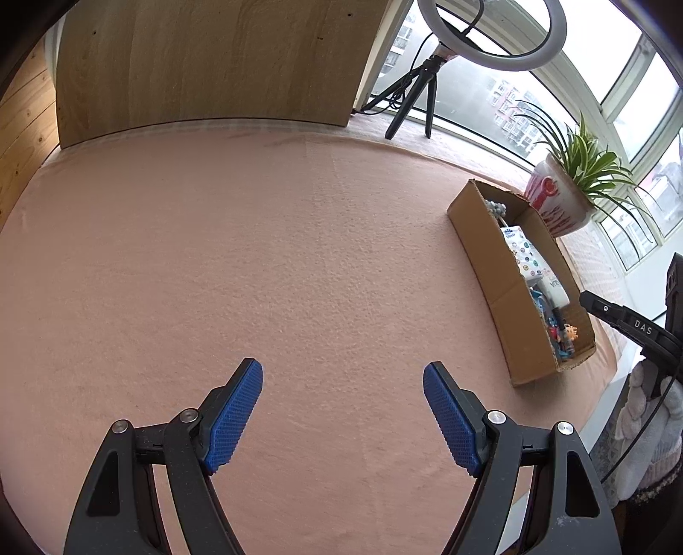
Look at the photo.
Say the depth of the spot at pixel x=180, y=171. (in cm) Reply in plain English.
The z-distance from the camera to the spot at pixel x=180, y=171 is 24 centimetres.
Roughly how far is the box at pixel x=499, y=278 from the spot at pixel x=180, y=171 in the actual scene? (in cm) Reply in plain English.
The distance from the box at pixel x=499, y=278 to the spot at pixel x=180, y=171 is 38 centimetres.
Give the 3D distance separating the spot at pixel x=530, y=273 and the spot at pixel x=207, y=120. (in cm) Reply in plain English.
Straight-line distance, the spot at pixel x=530, y=273 to the spot at pixel x=207, y=120: 49 centimetres.
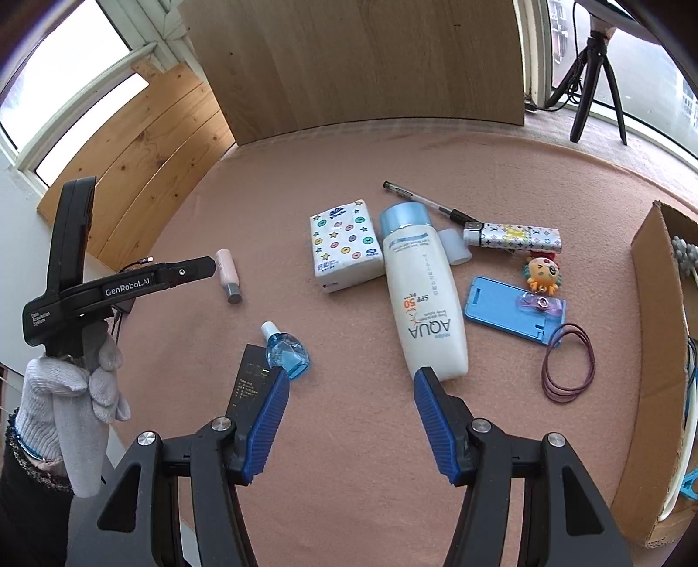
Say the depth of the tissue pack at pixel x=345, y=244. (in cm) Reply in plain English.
The z-distance from the camera to the tissue pack at pixel x=345, y=244 is 21 centimetres.
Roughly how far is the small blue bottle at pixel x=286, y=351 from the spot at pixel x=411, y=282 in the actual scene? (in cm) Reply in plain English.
The distance from the small blue bottle at pixel x=286, y=351 to the spot at pixel x=411, y=282 is 10 centimetres.
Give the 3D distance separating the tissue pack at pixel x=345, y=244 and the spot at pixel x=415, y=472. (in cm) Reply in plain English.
Straight-line distance, the tissue pack at pixel x=345, y=244 to the spot at pixel x=415, y=472: 17 centimetres.
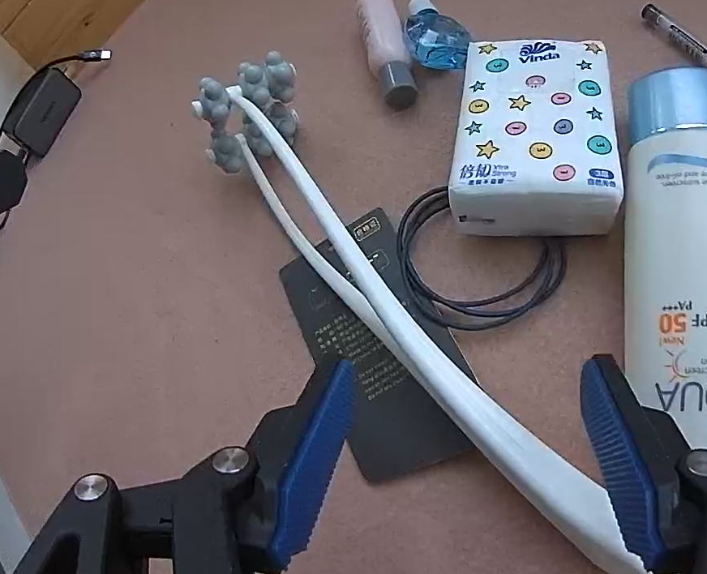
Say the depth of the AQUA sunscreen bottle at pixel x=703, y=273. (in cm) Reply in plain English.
The z-distance from the camera to the AQUA sunscreen bottle at pixel x=703, y=273 is 11 centimetres.
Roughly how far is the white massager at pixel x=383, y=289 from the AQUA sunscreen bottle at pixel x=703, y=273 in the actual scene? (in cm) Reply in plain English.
The distance from the white massager at pixel x=383, y=289 to the AQUA sunscreen bottle at pixel x=703, y=273 is 9 centimetres.
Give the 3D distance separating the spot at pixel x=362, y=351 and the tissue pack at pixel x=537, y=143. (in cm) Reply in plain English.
Straight-line distance, the spot at pixel x=362, y=351 to the tissue pack at pixel x=537, y=143: 9 centimetres.
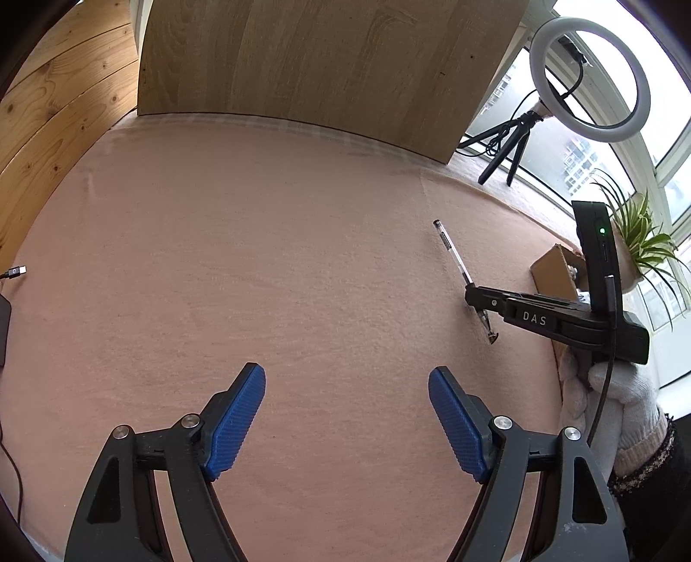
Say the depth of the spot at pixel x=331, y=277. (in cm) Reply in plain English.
The z-distance from the camera to the spot at pixel x=331, y=277 is 22 centimetres.
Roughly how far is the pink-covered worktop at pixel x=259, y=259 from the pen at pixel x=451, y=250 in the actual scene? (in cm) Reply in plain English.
The distance from the pink-covered worktop at pixel x=259, y=259 to the pen at pixel x=451, y=250 is 20 centimetres.
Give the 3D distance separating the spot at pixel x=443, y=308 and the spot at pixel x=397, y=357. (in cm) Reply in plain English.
Straight-line distance, the spot at pixel x=443, y=308 to the spot at pixel x=397, y=357: 7 centimetres.
